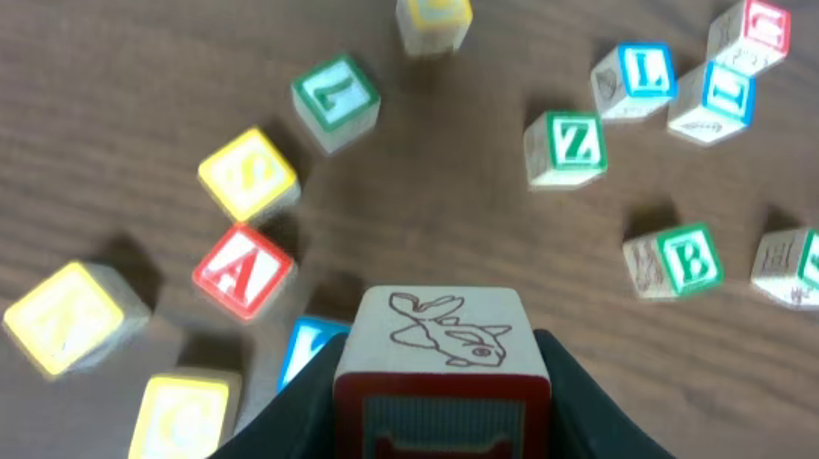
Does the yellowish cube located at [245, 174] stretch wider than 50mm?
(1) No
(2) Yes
(1)
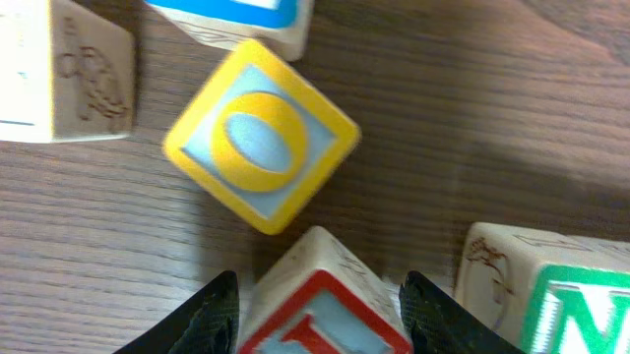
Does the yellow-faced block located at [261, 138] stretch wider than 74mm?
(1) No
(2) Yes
(1)
